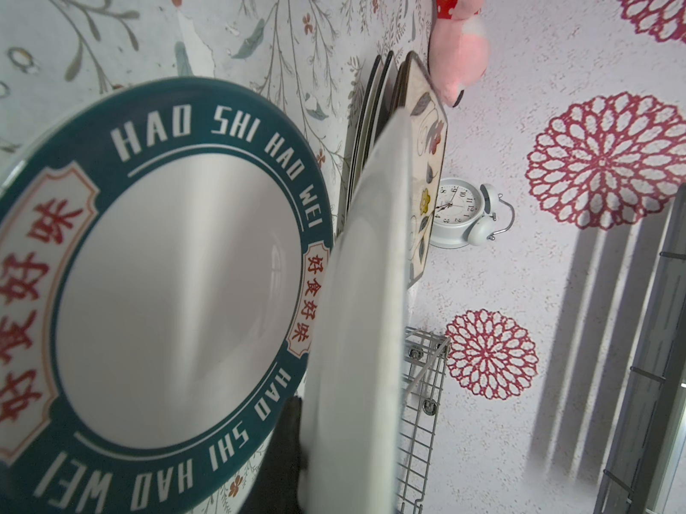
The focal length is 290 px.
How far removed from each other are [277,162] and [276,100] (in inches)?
2.21

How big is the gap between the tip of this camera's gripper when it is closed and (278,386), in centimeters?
10.6

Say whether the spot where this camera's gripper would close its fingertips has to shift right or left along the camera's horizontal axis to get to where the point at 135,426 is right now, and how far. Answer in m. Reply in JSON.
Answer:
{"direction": "left", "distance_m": 0.076}

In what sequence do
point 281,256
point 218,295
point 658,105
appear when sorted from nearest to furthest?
point 218,295 < point 281,256 < point 658,105

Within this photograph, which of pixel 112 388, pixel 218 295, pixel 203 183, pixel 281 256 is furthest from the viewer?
pixel 281 256

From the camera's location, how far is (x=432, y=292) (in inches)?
25.81

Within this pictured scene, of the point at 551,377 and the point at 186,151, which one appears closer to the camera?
the point at 186,151

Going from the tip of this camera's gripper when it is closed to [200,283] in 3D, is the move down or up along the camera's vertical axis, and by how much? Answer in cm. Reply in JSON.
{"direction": "up", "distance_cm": 3.6}

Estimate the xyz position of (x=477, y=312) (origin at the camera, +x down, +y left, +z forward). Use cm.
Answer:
(10.6, -27.2, 62.1)

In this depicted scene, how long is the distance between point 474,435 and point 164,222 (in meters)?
0.725

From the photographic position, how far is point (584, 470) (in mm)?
561

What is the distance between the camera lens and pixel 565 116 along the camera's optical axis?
1.764 ft

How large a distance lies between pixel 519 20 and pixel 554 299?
1.605 ft

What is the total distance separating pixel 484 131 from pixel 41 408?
689 mm

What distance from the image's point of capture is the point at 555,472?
581 mm

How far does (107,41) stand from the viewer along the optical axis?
99 millimetres

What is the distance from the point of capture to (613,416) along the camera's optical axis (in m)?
0.540

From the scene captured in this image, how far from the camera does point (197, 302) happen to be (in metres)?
0.139

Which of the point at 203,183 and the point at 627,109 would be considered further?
the point at 627,109

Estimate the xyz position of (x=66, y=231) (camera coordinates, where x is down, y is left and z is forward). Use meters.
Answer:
(-0.007, 0.081, 0.077)

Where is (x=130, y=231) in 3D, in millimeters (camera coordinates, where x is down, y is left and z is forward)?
(-9, 80, 101)

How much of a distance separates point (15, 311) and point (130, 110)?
61 mm

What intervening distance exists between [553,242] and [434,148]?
320mm

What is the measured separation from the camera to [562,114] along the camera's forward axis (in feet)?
1.768

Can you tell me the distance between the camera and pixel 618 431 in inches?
18.17

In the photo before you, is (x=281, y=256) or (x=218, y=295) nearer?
(x=218, y=295)

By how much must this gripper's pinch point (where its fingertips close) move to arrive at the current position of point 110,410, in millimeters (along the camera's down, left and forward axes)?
(6, 79, 8)
